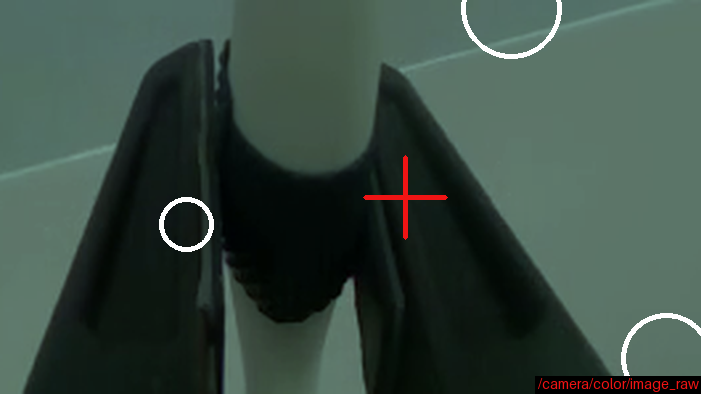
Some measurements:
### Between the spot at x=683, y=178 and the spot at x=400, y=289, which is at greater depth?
spot at x=683, y=178

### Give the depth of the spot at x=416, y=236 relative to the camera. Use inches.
3.2

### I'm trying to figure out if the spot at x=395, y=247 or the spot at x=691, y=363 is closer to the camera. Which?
spot at x=395, y=247

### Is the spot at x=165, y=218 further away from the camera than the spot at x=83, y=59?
No

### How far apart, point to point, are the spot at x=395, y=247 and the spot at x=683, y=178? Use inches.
26.1

